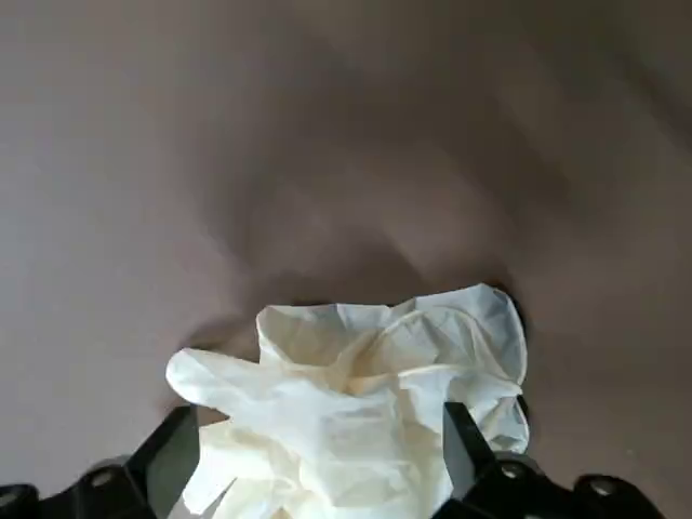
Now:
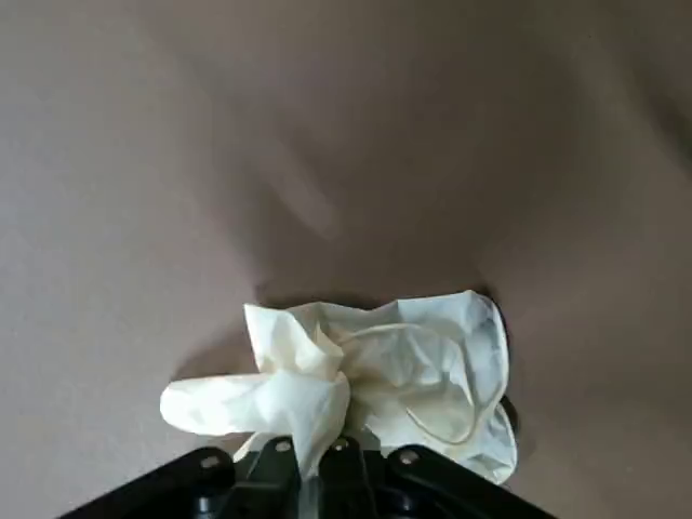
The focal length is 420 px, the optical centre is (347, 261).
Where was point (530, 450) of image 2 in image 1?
[540, 432]
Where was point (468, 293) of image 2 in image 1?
[482, 287]
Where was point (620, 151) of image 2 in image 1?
[609, 161]
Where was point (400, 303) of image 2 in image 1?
[418, 299]
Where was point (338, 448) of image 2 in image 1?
on the gripper
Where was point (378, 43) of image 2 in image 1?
[395, 75]
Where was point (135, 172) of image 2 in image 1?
[188, 190]
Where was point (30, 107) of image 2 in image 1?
[102, 138]
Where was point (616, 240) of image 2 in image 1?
[610, 239]
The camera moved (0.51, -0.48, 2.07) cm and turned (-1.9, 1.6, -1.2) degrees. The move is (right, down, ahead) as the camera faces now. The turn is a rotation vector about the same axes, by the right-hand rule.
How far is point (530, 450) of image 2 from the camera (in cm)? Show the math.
Same point in image 1: (540, 432)
Lens distortion: small
Without the rotation = (540, 432) rotated by (1.9, -1.6, 1.2) degrees = (520, 418)
Shift in y = 418 − 450 = -32 px
Pixels from centre = 418 − 261 = 157 px
Depth = (focal length × move down − pixels from centre × move ahead) / shift = (420 × (-0.48) − 157 × 2.07) / (-32) = (-201.6 − 324.99) / (-32) = -526.59 / (-32) = 16.5 cm
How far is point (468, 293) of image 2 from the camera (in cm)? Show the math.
Same point in image 1: (482, 287)
Lens distortion: small
Without the rotation = (482, 287) rotated by (1.9, -1.6, 1.2) degrees = (469, 276)
Shift in y = 276 − 293 = -17 px
Pixels from centre = 276 − 261 = 15 px
Depth = (focal length × move down − pixels from centre × move ahead) / shift = (420 × (-0.48) − 15 × 2.07) / (-17) = (-201.6 − 31.05) / (-17) = -232.65 / (-17) = 13.7 cm
